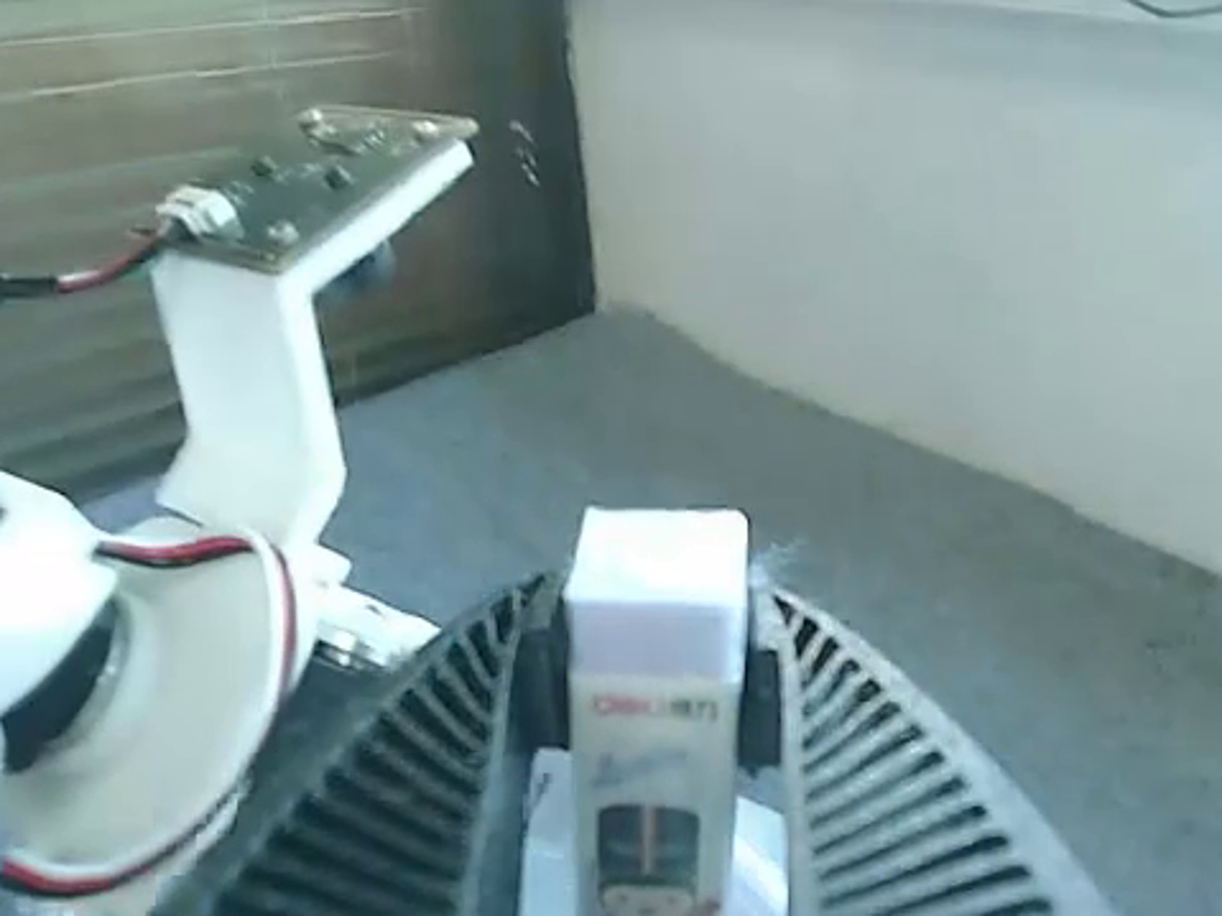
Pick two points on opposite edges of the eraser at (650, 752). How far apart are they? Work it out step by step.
Physical size ≈ 1.8 cm
Edges: (570, 752), (736, 752)
Size in pixels = 736 - 570 = 166 px
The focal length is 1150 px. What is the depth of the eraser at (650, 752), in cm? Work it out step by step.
Depth = focal length · physical size / size in pixels = 1150 · 1.8 / 166 = 12.5 cm
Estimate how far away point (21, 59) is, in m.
0.578
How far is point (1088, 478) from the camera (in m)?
0.582
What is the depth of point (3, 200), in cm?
59.5
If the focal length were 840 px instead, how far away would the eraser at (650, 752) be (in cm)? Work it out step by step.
Depth = focal length · physical size / size in pixels = 840 · 1.8 / 166 = 9.1 cm
